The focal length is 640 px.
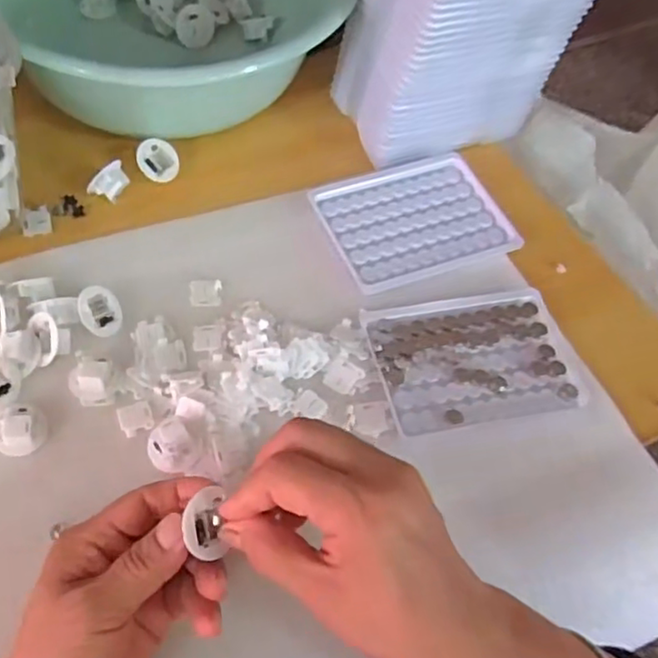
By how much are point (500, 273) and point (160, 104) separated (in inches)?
11.06

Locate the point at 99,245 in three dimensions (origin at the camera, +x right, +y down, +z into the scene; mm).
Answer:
(-159, -57, 427)

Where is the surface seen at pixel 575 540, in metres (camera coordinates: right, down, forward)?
(0.142, 0.126, 0.395)

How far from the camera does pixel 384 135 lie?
515mm

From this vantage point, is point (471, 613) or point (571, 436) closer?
point (471, 613)

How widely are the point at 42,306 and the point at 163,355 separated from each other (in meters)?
0.08

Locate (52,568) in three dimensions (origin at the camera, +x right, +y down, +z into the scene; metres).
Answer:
(-0.125, 0.108, 0.264)

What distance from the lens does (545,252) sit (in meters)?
0.52

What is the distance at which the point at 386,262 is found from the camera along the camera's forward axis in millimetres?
467

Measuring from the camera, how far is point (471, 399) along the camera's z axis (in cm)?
42.2

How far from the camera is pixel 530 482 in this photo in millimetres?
394

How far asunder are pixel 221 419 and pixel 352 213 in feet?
0.64

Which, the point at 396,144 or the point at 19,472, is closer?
the point at 19,472

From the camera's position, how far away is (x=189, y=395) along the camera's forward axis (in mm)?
373

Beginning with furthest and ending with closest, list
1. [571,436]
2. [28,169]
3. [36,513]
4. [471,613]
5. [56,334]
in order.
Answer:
[28,169] → [571,436] → [56,334] → [36,513] → [471,613]

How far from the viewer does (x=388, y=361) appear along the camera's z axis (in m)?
0.42

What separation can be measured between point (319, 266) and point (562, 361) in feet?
0.56

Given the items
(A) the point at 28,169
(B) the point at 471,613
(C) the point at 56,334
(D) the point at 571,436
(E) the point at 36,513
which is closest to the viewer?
(B) the point at 471,613

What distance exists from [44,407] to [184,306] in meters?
0.11

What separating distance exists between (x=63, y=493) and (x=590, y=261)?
404mm

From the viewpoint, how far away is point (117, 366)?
382mm

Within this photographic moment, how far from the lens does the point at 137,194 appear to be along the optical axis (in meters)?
0.47

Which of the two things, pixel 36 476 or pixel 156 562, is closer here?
pixel 156 562
